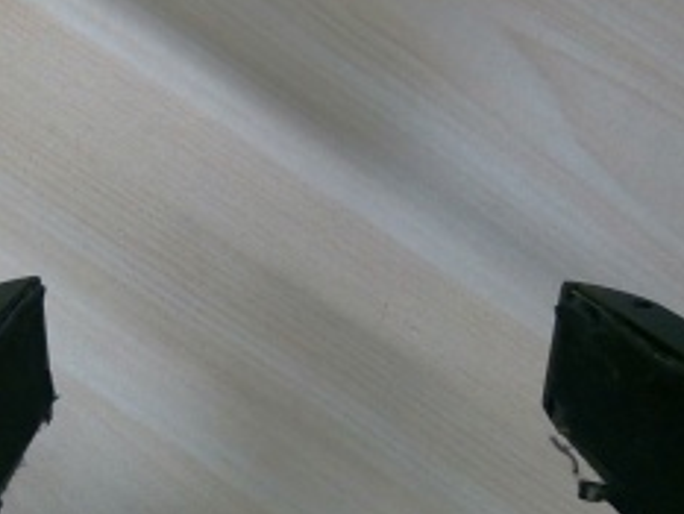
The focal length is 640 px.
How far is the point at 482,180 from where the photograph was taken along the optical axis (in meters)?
0.187

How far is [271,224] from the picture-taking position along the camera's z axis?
0.177 meters

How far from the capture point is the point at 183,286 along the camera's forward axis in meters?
0.171

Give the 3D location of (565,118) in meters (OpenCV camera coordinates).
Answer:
(0.062, -0.039, 0.193)

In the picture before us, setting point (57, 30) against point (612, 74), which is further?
point (612, 74)

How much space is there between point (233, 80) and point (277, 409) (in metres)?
0.093

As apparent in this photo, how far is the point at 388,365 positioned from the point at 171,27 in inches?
4.45

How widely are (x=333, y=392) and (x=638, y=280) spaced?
0.091 m

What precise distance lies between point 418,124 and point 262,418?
3.65 inches

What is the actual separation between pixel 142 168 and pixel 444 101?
87 millimetres

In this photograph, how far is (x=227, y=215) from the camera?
0.175 metres

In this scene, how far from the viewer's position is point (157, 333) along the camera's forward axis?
16.9 centimetres

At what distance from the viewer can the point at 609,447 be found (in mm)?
88

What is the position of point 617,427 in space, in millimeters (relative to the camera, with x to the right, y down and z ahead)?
(34, 22, 87)

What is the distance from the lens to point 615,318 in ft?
0.292

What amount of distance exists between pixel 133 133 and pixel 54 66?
0.099 feet

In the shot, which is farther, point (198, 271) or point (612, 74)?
point (612, 74)

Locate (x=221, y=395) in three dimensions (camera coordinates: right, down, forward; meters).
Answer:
(-0.033, 0.037, 0.170)

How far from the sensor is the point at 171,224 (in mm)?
172

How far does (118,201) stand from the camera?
0.560ft
